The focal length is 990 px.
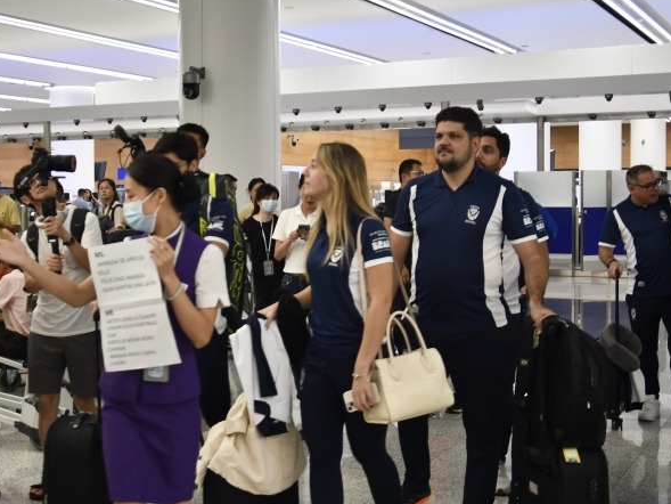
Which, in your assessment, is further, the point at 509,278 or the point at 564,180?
the point at 564,180

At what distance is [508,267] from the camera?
427cm

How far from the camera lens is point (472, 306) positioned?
3830 millimetres

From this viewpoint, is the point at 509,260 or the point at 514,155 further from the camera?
the point at 514,155

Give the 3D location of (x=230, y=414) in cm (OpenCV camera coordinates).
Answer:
(-40, 62, 377)

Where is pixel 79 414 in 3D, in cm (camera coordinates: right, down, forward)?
(-108, 69, 420)

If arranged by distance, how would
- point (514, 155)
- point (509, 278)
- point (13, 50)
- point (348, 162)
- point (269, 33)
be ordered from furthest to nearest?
point (514, 155), point (13, 50), point (269, 33), point (509, 278), point (348, 162)

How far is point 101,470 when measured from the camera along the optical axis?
13.3 ft

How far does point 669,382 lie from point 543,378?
459cm

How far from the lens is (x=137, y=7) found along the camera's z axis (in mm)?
12794

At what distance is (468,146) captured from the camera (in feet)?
12.8

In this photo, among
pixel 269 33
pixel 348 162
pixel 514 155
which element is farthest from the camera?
pixel 514 155

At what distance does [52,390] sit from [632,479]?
293 centimetres

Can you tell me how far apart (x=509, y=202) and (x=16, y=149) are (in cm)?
2992

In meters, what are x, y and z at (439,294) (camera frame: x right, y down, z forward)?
(0.41, 0.17, 3.87)

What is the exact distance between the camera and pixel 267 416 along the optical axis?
3626 mm

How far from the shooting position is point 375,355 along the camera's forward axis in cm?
340

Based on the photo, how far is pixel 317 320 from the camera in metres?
3.58

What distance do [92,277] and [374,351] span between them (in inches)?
38.8

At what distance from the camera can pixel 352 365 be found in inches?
138

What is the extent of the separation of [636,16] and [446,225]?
34.6ft

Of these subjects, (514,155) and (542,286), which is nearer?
(542,286)

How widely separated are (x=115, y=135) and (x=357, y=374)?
6.80 ft
